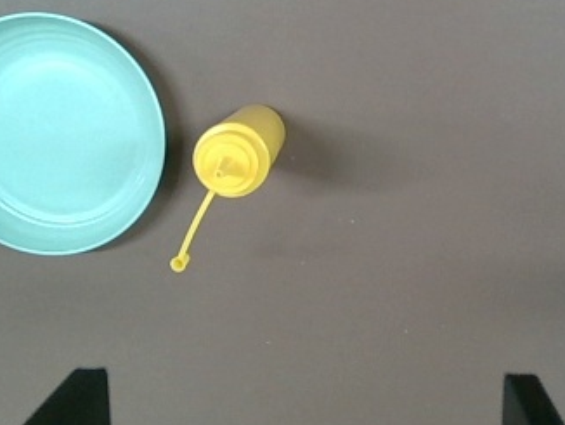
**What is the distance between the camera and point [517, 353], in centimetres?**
58.1

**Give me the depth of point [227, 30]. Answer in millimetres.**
542

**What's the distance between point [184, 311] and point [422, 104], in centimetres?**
27.5

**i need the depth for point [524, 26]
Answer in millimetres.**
507

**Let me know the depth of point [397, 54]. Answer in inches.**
20.8

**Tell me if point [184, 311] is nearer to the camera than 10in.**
Nope

